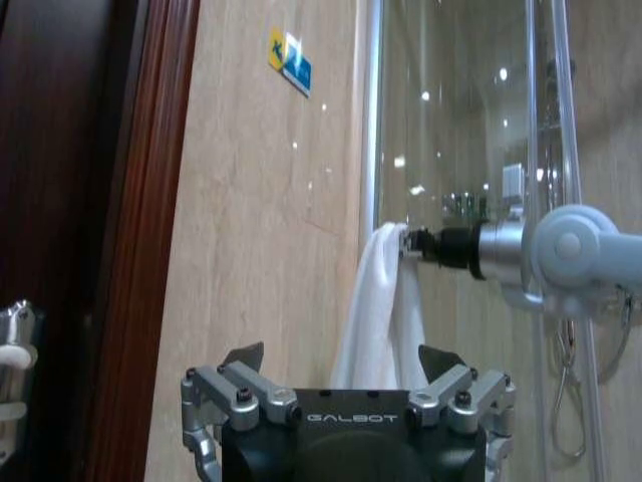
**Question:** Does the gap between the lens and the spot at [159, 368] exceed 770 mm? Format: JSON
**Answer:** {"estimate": false}

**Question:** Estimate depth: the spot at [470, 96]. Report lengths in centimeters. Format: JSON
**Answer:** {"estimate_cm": 79}

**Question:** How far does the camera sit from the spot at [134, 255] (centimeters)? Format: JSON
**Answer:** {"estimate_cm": 41}

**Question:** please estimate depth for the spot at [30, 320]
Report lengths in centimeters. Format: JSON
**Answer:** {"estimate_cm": 41}

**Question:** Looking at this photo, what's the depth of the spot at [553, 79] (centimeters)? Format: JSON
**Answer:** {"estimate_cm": 70}

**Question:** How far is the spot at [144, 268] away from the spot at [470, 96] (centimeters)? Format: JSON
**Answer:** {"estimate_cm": 75}

